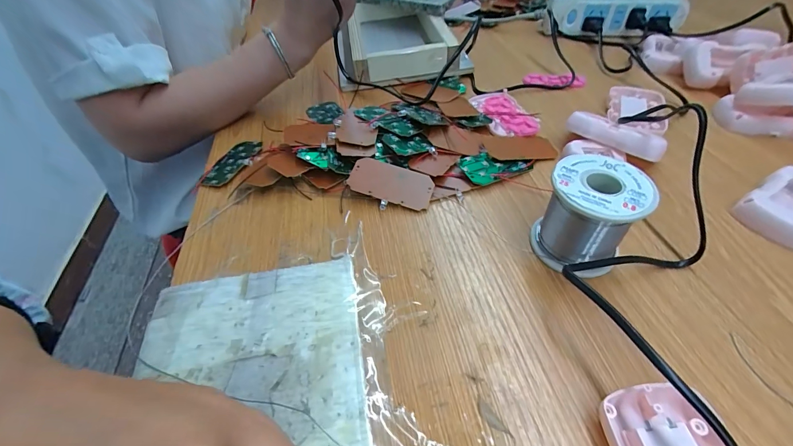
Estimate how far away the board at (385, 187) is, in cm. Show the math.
Edges: (350, 172), (431, 196)
Real span ≈ 7.7 cm
Span in pixels = √((431 − 350)² + (196 − 172)²) = 84 px
Focal length ≈ 350 px
Depth = focal length × real span ÷ span in pixels = 350 × 7.7 ÷ 84 = 32.1 cm
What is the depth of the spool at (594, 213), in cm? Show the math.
Edges: (531, 247), (657, 188)
Real span ≈ 10.0 cm
Span in pixels = √((657 − 531)² + (247 − 188)²) = 139 px
Depth = focal length × real span ÷ span in pixels = 350 × 10.0 ÷ 139 = 25.2 cm
